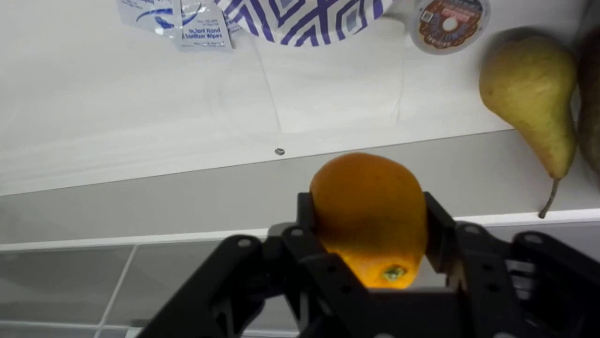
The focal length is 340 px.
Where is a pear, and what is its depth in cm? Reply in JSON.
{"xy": [529, 80], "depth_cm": 25.0}
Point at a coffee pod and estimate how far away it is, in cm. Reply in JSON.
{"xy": [449, 23], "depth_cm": 22.8}
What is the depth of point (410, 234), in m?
0.139
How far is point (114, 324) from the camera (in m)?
0.618
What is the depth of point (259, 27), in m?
0.261
